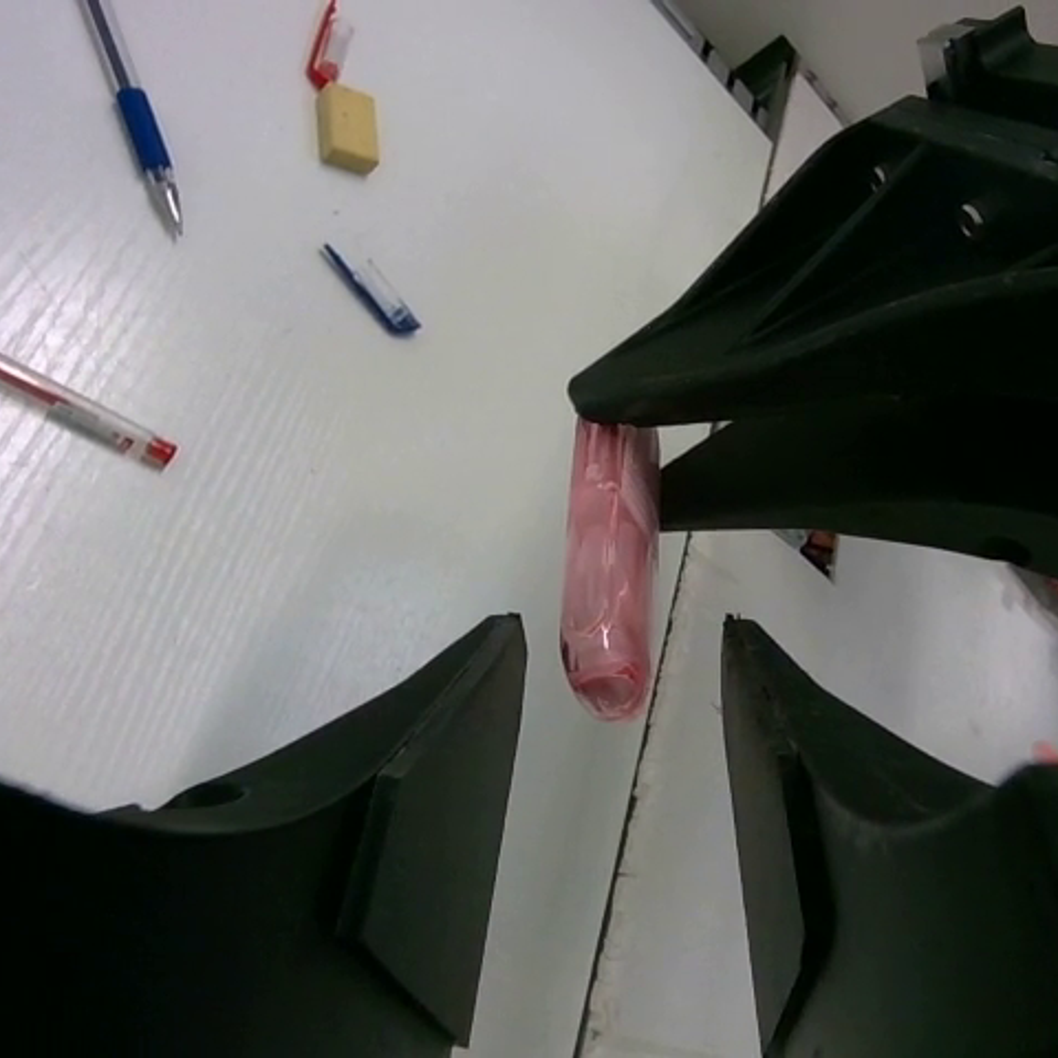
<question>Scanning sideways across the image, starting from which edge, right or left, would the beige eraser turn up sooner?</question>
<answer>Left.</answer>
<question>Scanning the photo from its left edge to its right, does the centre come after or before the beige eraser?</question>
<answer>After.</answer>
